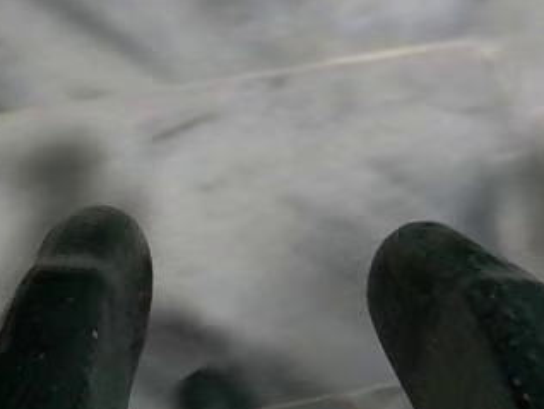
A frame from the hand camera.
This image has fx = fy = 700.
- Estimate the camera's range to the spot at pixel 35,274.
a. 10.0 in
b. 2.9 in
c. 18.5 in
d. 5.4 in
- b
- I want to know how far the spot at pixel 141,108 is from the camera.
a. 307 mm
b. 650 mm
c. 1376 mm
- b
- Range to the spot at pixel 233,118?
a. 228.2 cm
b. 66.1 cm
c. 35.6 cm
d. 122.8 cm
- b
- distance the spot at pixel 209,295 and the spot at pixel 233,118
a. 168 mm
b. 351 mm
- a
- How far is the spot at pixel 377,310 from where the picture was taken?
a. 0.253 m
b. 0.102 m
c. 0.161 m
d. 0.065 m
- b
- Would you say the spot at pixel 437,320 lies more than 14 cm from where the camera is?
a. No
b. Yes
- a
